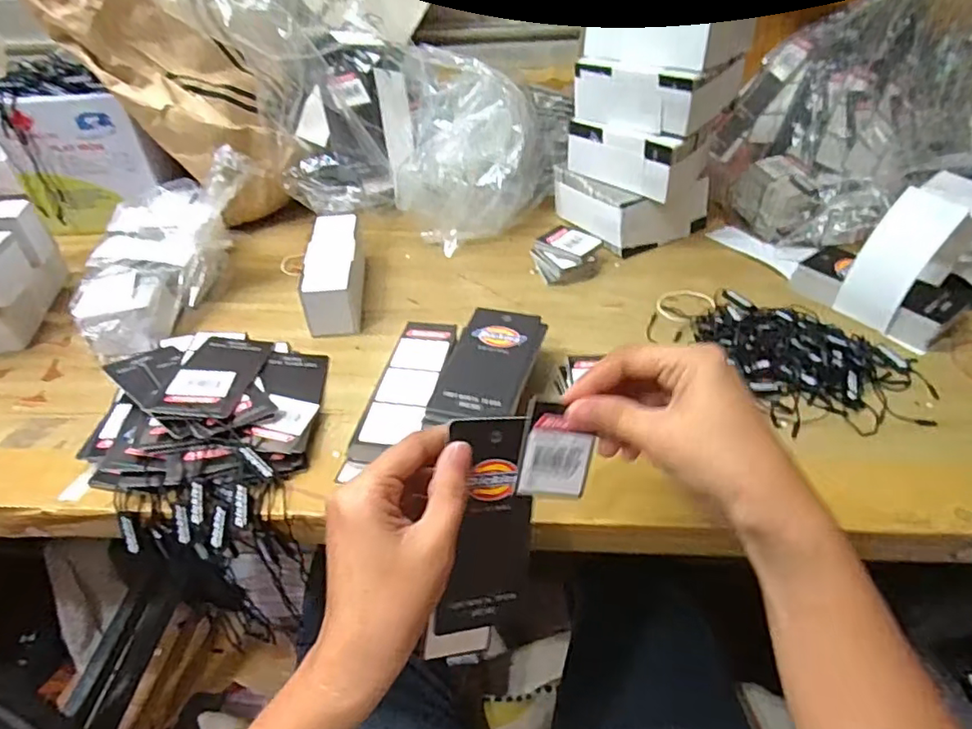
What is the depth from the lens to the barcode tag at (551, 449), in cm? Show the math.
Edge pixels: (561, 405), (545, 496)
True size across the line of sight ≈ 4.6 cm
Apparent size = √((561 − 545)² + (496 − 405)²) = 92 px
Focal length ≈ 580 px
Depth = focal length × true size ÷ apparent size = 580 × 4.6 ÷ 92 = 29.0 cm
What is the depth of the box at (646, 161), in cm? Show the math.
Edge pixels: (566, 155), (706, 166)
True size across the line of sight ≈ 13.1 cm
Apparent size = √((706 − 566)² + (166 − 155)²) = 140 px
Depth = focal length × true size ÷ apparent size = 580 × 13.1 ÷ 140 = 54.3 cm
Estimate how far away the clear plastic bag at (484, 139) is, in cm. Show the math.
Edge pixels: (449, 52), (449, 256)
True size across the line of sight ≈ 20.3 cm
Apparent size = 256 − 52 = 204 px
Depth = focal length × true size ÷ apparent size = 580 × 20.3 ÷ 204 = 57.7 cm
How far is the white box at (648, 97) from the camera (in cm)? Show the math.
Edge pixels: (574, 96), (735, 96)
True size across the line of sight ≈ 14.4 cm
Apparent size = 735 − 574 = 161 px
Depth = focal length × true size ÷ apparent size = 580 × 14.4 ÷ 161 = 51.9 cm
